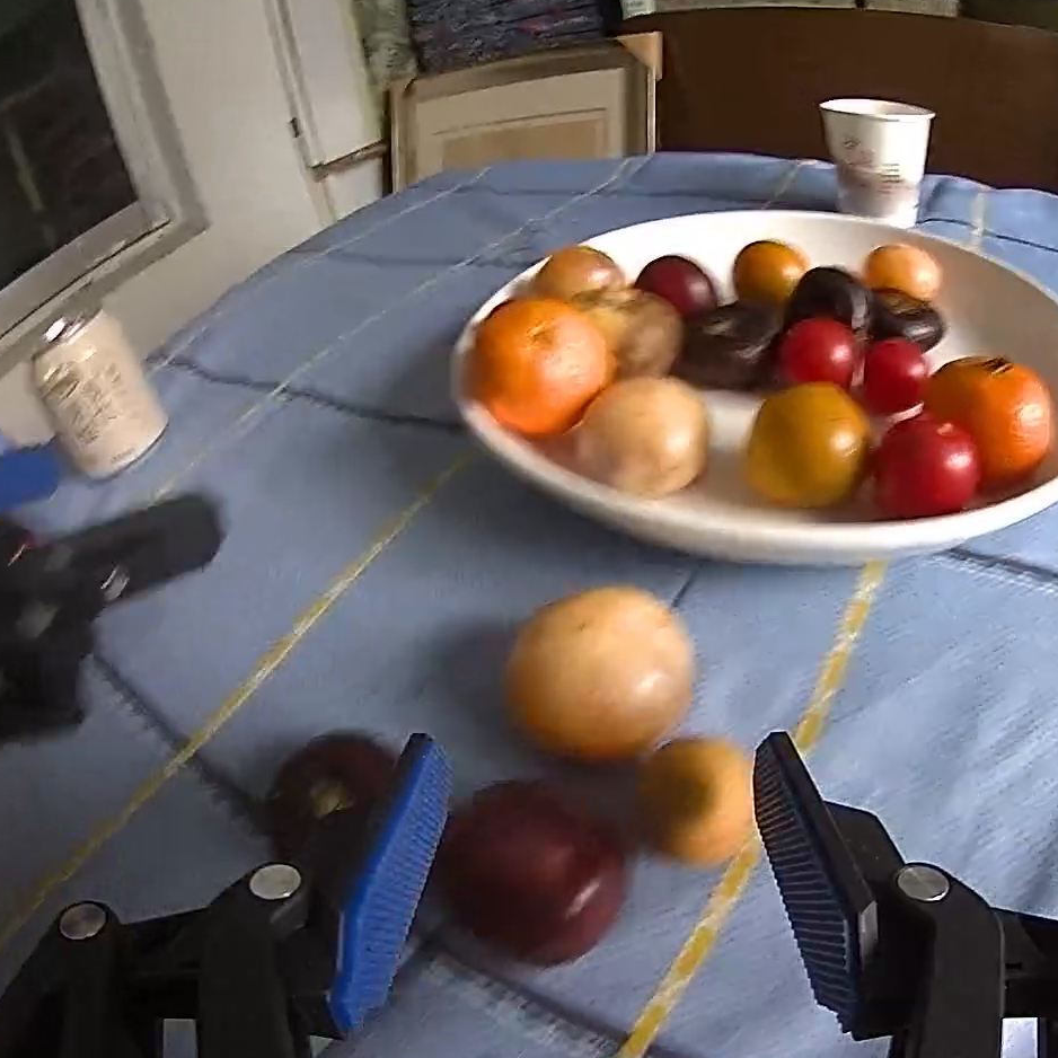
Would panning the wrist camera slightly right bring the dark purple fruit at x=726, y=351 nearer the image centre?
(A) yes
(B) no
A
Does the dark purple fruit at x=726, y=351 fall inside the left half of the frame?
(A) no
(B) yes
A
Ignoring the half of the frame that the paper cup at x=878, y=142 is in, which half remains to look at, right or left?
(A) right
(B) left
B
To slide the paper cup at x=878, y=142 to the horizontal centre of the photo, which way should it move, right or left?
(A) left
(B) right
A
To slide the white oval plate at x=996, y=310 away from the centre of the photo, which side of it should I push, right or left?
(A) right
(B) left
B
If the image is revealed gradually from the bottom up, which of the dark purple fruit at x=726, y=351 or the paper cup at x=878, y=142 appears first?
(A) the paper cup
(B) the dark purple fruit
B
